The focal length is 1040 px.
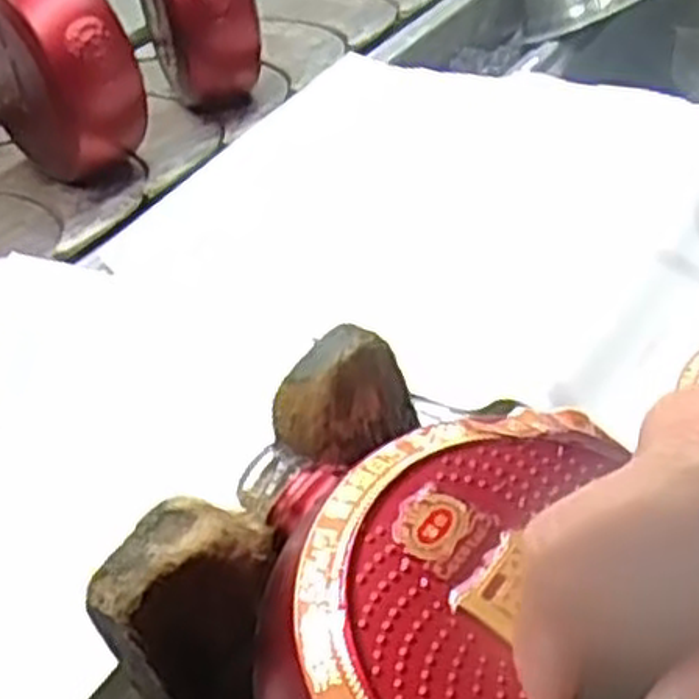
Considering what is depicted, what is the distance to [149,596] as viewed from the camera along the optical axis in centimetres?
26.4

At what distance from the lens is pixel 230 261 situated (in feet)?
2.200

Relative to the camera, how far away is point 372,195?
766 millimetres

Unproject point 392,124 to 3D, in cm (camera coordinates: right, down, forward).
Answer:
(3.2, -16.5, 76.3)

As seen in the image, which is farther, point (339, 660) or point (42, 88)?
point (42, 88)

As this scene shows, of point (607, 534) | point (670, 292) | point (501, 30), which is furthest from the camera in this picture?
point (501, 30)

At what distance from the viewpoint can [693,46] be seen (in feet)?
3.083

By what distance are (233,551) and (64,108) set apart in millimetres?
432

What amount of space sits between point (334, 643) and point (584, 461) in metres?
0.094

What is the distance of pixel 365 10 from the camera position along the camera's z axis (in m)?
0.886

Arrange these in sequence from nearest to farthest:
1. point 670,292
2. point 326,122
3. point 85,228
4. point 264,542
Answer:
point 264,542, point 670,292, point 85,228, point 326,122

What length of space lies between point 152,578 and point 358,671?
0.200 feet

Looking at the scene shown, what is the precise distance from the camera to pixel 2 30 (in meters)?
0.634

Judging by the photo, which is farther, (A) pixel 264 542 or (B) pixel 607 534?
(A) pixel 264 542

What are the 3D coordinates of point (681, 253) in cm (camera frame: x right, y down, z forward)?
(17.6, -5.1, 54.5)

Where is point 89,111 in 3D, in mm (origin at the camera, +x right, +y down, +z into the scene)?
(-158, -145, 641)

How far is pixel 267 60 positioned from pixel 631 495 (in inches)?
27.48

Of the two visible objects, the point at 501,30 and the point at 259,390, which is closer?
the point at 259,390

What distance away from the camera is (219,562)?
284 millimetres

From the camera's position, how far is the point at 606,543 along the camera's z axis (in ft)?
0.650

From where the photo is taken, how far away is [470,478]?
0.926 feet

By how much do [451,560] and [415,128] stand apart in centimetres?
54.9

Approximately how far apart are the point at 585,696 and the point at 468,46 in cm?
72.1
